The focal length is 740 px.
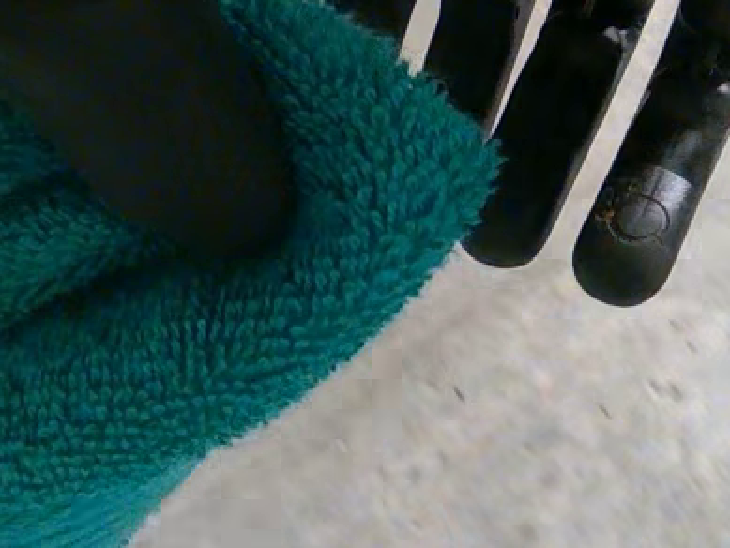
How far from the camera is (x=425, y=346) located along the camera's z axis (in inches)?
26.72

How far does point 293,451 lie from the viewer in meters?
0.672

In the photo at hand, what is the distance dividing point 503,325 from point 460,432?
10.4 centimetres

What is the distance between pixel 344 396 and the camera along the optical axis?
67.9 centimetres

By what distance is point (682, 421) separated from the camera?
60.8 centimetres

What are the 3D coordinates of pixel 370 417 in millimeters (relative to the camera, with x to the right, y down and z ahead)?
(6, 130, 668)

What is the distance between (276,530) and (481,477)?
18.6 cm

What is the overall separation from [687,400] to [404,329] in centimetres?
25.4

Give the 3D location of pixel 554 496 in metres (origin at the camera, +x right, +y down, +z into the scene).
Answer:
(0.159, 0.187, 0.611)

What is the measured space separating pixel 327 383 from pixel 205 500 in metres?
0.152

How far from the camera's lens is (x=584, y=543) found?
59.4cm

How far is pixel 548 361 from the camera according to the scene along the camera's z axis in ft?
2.130

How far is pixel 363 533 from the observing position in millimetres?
635

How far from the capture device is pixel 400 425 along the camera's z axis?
660 millimetres

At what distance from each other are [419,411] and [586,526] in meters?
0.170

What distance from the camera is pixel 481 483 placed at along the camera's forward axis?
628 millimetres

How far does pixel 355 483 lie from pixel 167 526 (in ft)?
0.580

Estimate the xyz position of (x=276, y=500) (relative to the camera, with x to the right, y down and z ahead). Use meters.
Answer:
(-0.078, 0.202, 0.660)
